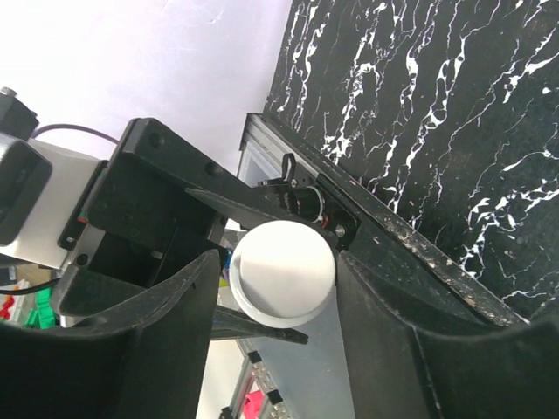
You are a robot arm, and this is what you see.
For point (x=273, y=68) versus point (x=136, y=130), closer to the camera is point (x=136, y=130).
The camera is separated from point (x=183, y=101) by 70.2 centimeters.
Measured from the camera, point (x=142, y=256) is 19.4 centimeters away.
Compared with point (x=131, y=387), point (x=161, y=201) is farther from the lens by 13.0 centimeters.
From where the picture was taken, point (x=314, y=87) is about 59.4 centimeters away.
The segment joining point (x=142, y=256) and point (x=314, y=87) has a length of 48.8 centimeters.
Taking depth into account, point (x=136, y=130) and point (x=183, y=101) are 57.5 centimeters apart.
